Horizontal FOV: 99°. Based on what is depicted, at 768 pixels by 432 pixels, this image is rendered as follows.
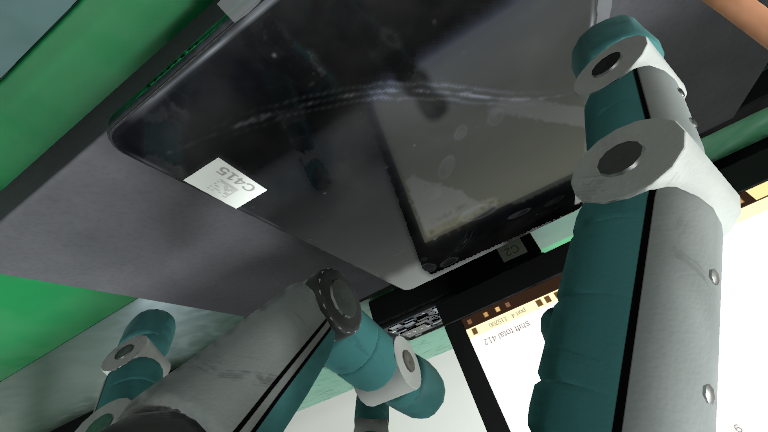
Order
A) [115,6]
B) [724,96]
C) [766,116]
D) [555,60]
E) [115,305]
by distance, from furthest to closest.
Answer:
[766,116] → [115,305] → [724,96] → [555,60] → [115,6]

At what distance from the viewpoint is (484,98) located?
0.448 feet

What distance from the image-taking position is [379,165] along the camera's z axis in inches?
5.97

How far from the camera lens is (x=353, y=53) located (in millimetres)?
105

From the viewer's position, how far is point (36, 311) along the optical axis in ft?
0.74

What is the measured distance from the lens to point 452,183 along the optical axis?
0.592ft

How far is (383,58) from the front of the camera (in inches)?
4.31

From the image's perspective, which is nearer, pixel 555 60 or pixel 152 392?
pixel 152 392

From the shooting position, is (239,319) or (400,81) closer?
(400,81)

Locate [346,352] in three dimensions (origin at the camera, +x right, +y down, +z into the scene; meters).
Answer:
(-0.009, 0.034, 0.083)

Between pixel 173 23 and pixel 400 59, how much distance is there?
81mm

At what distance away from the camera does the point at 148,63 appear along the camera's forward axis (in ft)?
0.39

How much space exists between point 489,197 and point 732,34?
13.6 cm

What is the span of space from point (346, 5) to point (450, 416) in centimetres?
192.0

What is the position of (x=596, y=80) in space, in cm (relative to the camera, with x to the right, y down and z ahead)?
(4.9, -3.1, 7.5)

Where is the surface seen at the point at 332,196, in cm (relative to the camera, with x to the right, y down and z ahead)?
(-2.5, -1.0, 16.0)

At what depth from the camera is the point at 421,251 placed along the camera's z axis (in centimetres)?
24.0

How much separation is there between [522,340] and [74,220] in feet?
0.93

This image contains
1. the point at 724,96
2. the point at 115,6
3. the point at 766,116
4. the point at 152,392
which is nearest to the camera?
the point at 152,392

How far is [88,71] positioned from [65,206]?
0.05 metres

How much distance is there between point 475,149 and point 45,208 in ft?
0.60

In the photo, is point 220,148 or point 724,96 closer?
point 220,148

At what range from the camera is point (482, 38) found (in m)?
0.11
